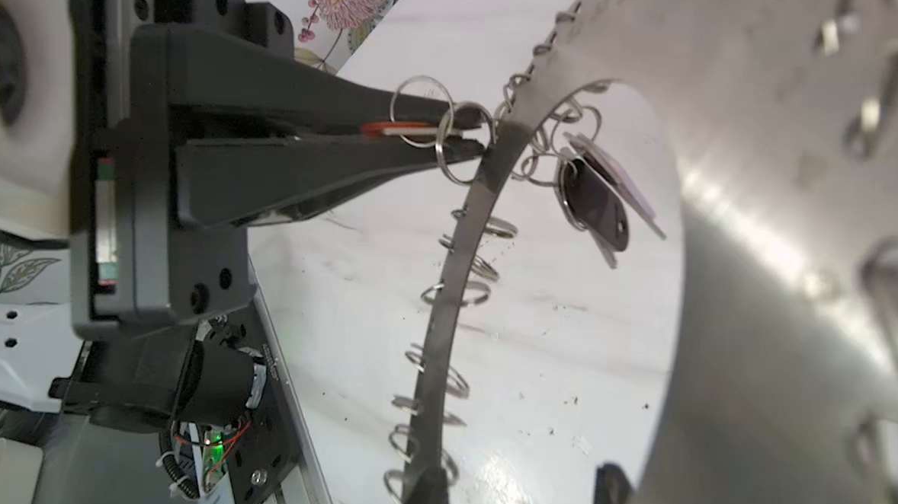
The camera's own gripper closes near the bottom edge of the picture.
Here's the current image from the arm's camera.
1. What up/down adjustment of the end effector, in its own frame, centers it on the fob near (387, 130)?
1.6 in up.
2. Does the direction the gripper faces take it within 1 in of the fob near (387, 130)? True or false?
False.
